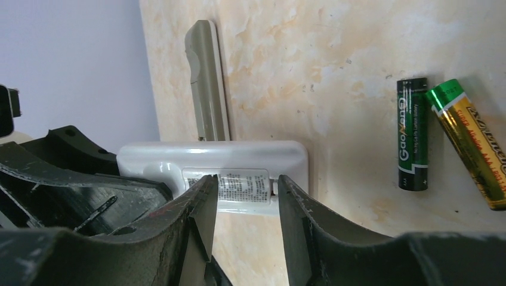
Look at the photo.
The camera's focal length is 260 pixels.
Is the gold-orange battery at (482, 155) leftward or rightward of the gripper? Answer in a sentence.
In the photo, the gold-orange battery at (482, 155) is found to the right of the gripper.
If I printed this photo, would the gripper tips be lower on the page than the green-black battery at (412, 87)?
Yes.
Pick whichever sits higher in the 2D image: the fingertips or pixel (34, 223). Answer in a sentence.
In the 2D image, the fingertips appear higher than pixel (34, 223).
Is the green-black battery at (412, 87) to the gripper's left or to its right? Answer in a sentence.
To bring the tool in line with the green-black battery at (412, 87), nudge it right.
